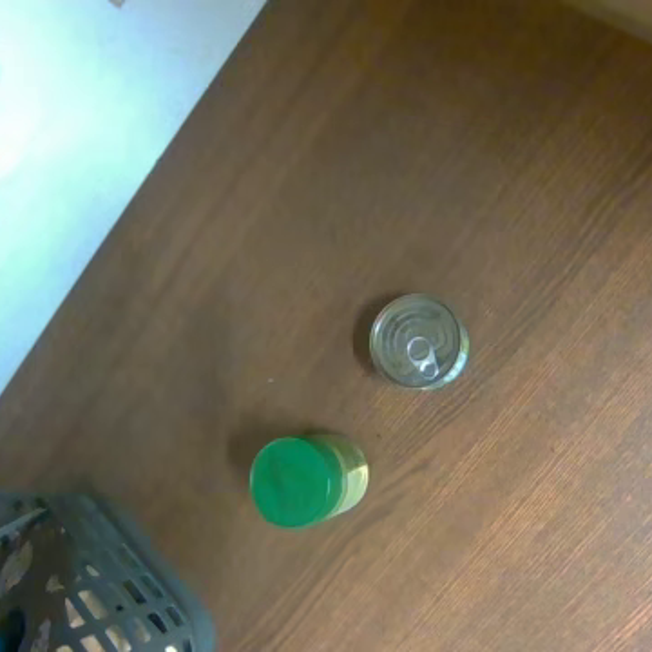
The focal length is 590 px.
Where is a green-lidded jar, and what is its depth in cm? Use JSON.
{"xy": [312, 471], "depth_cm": 42.2}
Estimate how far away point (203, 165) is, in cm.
59.9
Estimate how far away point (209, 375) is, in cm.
56.2
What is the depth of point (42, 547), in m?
0.087
